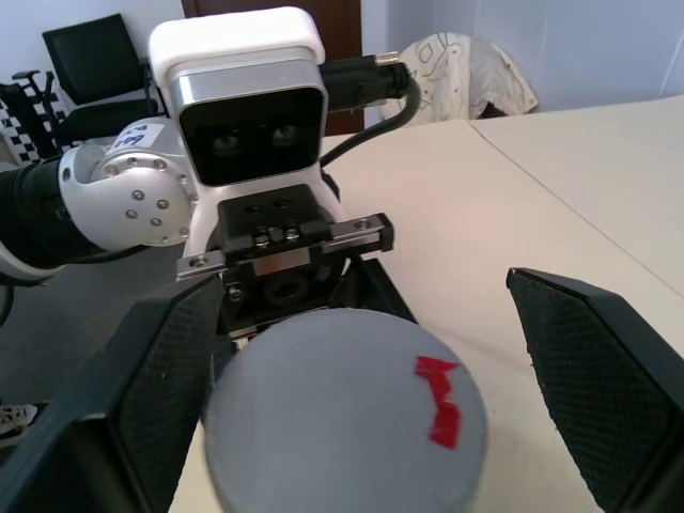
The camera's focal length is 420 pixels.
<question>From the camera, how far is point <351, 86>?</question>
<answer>13.9 cm</answer>
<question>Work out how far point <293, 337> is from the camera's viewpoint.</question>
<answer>8.0 cm</answer>
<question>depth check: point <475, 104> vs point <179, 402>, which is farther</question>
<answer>point <475, 104></answer>
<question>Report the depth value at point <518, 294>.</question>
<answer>9.8 cm</answer>
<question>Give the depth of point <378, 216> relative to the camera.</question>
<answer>15.8 cm</answer>
